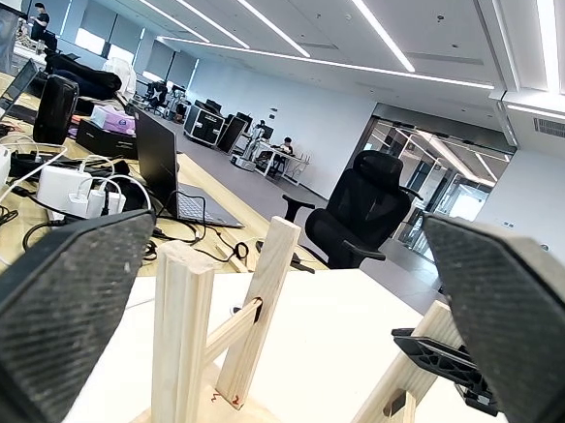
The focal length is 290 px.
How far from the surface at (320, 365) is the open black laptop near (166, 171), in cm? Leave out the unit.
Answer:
61
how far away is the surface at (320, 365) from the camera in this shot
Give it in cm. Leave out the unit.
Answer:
50
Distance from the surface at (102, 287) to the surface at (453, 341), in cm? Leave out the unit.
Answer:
32
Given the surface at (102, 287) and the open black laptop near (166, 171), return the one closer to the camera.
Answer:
surface at (102, 287)
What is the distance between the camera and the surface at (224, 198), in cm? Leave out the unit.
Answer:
121
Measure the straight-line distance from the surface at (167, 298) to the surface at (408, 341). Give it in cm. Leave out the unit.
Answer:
23
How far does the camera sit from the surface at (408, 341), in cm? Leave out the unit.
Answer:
28
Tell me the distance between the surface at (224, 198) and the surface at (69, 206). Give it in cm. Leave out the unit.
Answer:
68
